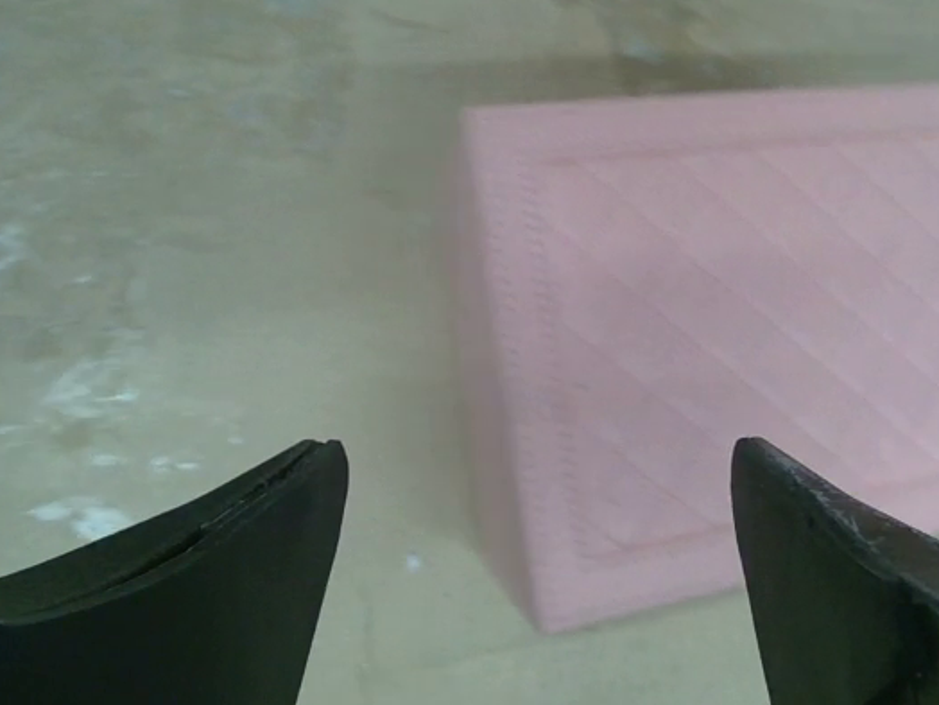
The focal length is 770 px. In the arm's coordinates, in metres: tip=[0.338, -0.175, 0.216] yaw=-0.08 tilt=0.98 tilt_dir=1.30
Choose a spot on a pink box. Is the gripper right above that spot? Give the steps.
Pink box: at (751, 257)
Going straight down, the gripper lands at: (431, 436)
Error right in the image ≈ 0.100 m
Error up in the image ≈ 0.064 m
Image right, in the arm's axes = (cos(yaw), sin(yaw)) = (cos(-0.08), sin(-0.08)) = (0.997, -0.080)
Image up, in the arm's axes = (-sin(yaw), cos(yaw)) = (0.080, 0.997)
Move = error right × image right + error up × image up = 0.100 × (0.997, -0.080) + 0.064 × (0.080, 0.997) = (0.105, 0.056) m
Goal = tip + move = (0.338, -0.175) + (0.105, 0.056) = (0.443, -0.119) m
Length of the move = √(0.105² + 0.056²) = 0.119 m
Lined up (within 0.02 m)? 0.119 ≥ 0.02, so no
